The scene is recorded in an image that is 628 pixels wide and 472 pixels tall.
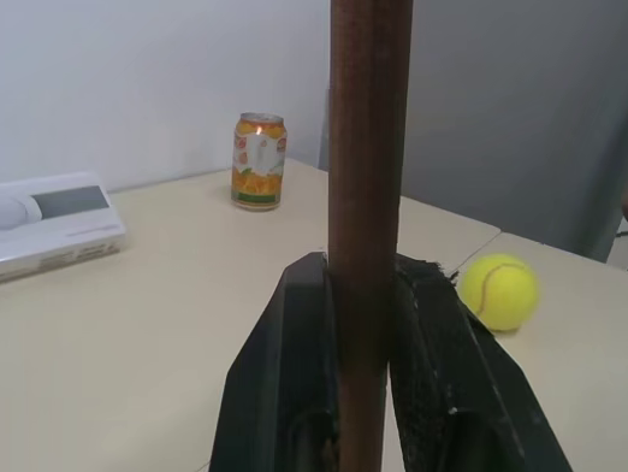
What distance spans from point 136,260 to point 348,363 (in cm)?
39.4

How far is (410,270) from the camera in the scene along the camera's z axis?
0.086 m

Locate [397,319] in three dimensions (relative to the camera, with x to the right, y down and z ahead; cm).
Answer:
(1.5, 1.5, 8.5)

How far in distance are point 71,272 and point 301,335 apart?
1.322ft

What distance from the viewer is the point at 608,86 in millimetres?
799

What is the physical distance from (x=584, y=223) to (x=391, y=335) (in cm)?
89.1

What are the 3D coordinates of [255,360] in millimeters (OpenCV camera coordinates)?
(-8, 18, 67)

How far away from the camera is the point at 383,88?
0.073m

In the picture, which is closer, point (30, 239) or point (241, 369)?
point (241, 369)

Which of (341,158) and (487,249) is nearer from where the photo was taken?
(341,158)

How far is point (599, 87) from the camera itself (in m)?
0.803

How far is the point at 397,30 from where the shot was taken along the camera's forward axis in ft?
0.232

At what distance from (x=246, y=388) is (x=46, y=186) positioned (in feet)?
1.398

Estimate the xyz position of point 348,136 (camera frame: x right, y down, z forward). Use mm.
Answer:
(5, -16, 76)

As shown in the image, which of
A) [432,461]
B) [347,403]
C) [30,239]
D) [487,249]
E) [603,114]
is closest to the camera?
[432,461]

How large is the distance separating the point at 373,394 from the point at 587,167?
877 mm

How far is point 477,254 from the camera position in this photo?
1.778 ft

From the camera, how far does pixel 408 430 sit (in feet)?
0.242

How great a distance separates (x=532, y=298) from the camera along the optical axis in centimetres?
37.5

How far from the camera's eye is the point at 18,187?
40.3cm

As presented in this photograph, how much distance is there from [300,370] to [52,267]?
0.411 m

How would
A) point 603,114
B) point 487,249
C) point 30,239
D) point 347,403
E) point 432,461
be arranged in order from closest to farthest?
point 432,461 → point 347,403 → point 30,239 → point 487,249 → point 603,114
